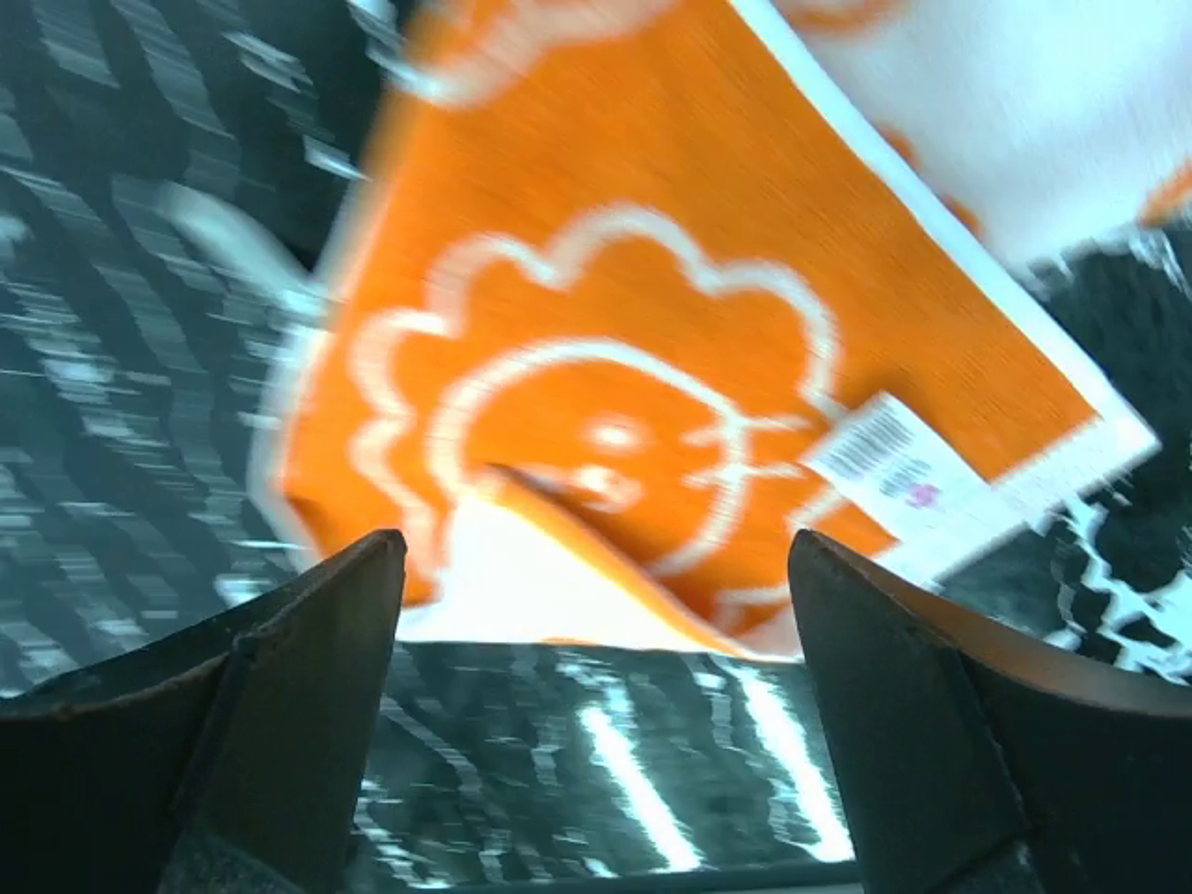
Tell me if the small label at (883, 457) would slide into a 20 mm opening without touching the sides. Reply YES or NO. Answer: NO.
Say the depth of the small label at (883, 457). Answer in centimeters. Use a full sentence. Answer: The distance between the lens and the small label at (883, 457) is 21.0 cm.
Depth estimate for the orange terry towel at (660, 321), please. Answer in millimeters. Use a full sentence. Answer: The distance from the camera to the orange terry towel at (660, 321) is 206 mm.
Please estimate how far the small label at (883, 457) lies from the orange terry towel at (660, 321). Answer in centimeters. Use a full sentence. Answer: The distance of the small label at (883, 457) from the orange terry towel at (660, 321) is about 7.6 cm.
